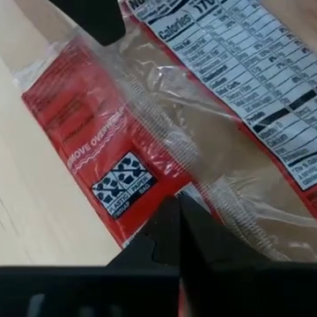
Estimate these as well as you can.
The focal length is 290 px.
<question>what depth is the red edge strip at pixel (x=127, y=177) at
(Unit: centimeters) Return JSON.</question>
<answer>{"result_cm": 12.1}</answer>
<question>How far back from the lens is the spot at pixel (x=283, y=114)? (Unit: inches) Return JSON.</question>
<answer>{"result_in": 4.5}</answer>
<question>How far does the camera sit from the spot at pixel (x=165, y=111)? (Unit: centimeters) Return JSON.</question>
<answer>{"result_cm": 12.5}</answer>
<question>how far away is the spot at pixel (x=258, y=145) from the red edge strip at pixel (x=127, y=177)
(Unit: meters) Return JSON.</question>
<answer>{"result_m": 0.054}</answer>
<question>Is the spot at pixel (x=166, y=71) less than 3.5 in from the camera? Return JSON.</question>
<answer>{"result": false}</answer>
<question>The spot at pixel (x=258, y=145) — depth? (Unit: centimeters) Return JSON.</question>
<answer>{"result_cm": 11.5}</answer>
